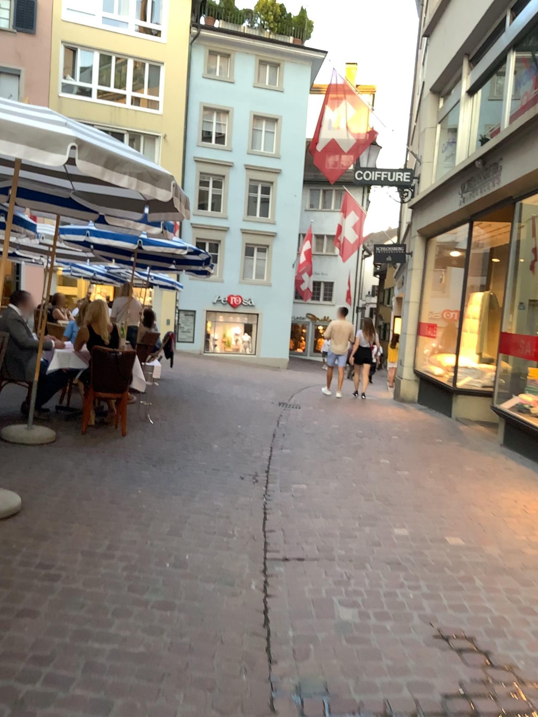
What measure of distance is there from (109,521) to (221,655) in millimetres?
1463

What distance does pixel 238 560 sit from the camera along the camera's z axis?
333cm

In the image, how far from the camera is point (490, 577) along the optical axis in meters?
3.27

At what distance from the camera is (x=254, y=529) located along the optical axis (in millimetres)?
3824

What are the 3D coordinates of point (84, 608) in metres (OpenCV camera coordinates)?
(-0.80, 1.12, 2.62)

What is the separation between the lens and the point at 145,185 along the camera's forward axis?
9.66ft

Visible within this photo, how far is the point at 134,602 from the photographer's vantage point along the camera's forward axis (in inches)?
107

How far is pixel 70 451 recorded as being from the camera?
4.98m

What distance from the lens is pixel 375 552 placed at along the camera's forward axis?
355 centimetres

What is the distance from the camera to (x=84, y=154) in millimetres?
2752

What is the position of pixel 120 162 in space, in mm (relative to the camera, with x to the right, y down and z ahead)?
(-695, -888, 2826)

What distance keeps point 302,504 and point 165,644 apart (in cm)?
205

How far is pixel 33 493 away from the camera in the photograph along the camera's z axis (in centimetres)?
392

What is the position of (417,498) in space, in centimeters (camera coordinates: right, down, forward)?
(113, 112, 453)

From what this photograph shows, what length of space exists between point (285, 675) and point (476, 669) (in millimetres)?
767

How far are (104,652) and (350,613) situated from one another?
1.14 m
